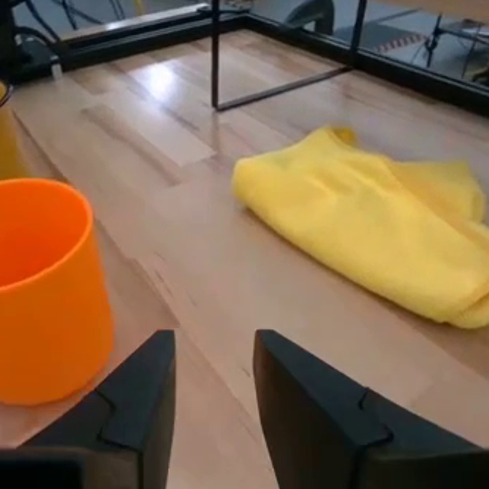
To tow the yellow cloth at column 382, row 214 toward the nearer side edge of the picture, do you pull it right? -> yes
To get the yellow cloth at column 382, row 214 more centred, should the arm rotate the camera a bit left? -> no
